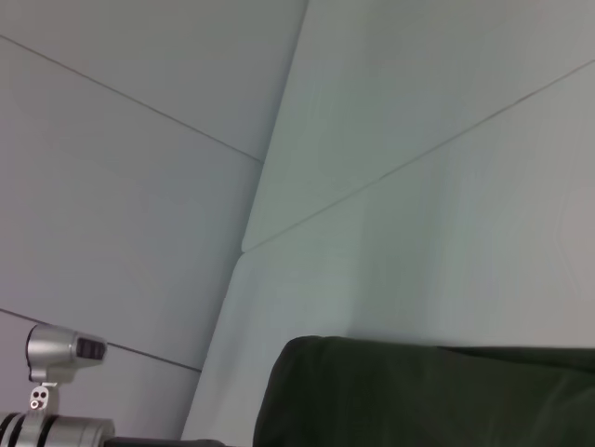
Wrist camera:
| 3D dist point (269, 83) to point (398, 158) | 56.7 cm. |
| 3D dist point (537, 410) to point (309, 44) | 85.4 cm. |
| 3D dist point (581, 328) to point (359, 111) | 45.4 cm. |
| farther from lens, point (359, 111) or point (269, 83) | Point (269, 83). |
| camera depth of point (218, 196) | 98.5 cm. |
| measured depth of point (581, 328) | 31.4 cm. |
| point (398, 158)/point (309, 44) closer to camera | Point (398, 158). |
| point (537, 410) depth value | 31.2 cm. |
